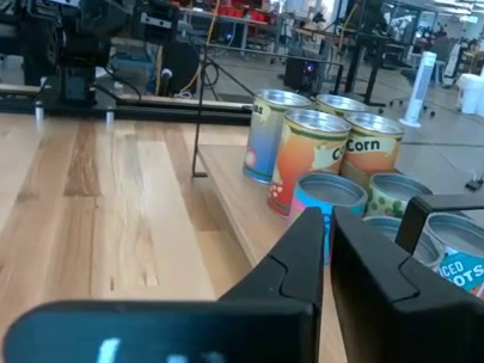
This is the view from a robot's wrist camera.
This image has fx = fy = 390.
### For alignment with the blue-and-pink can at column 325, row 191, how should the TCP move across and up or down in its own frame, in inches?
Right 0.9 inches, then down 3.7 inches.

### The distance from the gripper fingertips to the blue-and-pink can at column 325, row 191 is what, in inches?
9.7 inches.

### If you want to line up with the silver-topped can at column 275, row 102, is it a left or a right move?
Left.

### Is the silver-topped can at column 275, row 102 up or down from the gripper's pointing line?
Down.

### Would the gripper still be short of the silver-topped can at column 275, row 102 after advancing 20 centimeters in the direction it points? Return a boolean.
True

